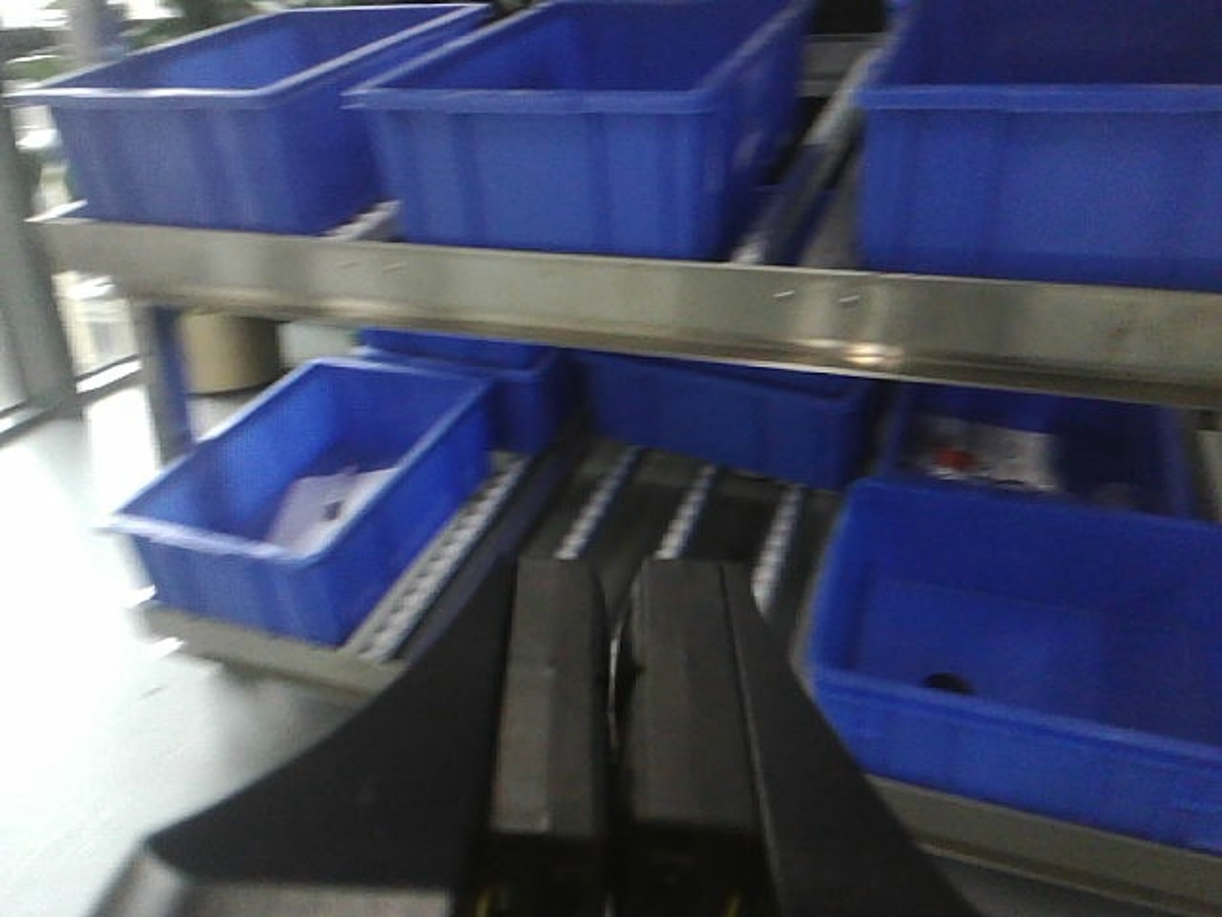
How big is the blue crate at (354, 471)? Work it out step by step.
Physical size ≈ 52.8 cm
Opposite edges: (187, 609), (467, 379)
Size in pixels = sqrt((467 - 187)^2 + (609 - 379)^2) = 362 px
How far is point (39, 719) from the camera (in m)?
1.467
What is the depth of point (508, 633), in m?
0.097
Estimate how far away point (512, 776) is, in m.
0.078
